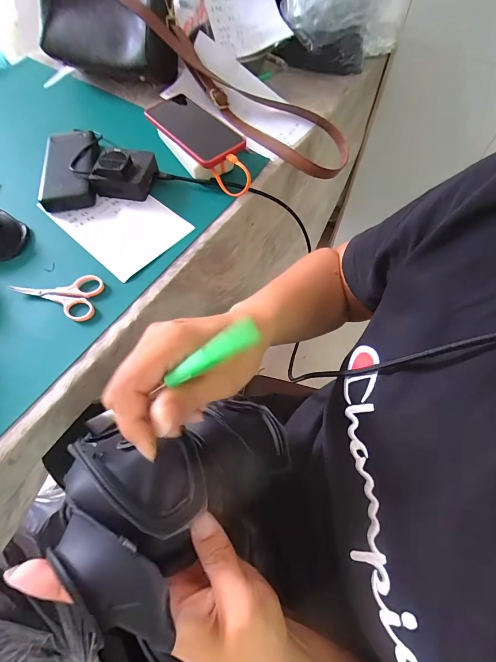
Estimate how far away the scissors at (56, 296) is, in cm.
39.9
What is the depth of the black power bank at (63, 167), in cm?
49.2
